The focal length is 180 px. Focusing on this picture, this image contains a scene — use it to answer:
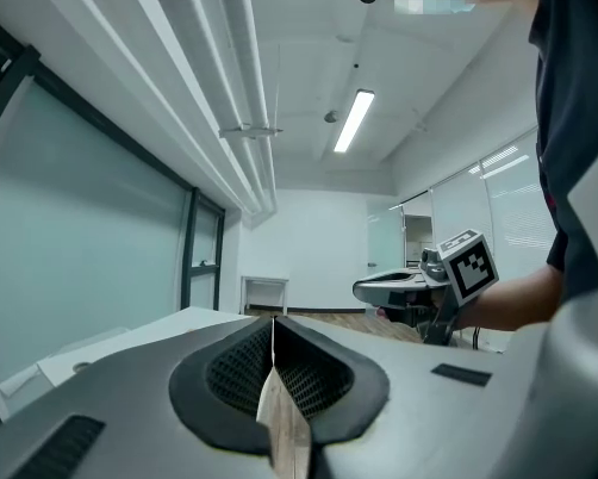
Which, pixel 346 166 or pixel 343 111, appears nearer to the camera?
pixel 343 111

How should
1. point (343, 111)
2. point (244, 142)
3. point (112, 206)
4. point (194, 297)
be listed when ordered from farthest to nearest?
1. point (343, 111)
2. point (194, 297)
3. point (244, 142)
4. point (112, 206)

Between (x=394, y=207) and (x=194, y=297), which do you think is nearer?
(x=194, y=297)

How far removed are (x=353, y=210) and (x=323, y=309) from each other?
212.1 cm

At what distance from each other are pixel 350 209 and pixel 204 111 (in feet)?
10.92

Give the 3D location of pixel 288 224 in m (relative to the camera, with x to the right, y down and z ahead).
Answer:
(-0.200, -0.301, 3.607)

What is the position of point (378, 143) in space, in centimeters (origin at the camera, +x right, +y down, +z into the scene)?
(167.8, -193.2, 332.4)

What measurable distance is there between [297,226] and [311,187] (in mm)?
912

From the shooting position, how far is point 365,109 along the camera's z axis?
5.971 ft

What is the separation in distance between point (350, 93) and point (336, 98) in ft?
0.72

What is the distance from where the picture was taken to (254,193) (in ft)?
8.42

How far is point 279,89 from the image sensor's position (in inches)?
79.08

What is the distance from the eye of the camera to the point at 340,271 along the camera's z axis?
3612 mm

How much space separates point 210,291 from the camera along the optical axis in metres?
2.30

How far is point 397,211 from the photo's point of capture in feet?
12.54

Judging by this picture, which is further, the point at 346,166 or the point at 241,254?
the point at 346,166

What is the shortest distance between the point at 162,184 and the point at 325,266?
3.08 metres

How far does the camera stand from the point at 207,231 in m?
2.17

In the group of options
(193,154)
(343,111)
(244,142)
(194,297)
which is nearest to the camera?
(193,154)

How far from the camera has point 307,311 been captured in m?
3.47

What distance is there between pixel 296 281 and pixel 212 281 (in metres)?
1.64

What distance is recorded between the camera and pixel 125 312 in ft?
2.77

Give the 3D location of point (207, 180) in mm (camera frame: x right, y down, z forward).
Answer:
(-845, -554, 1485)
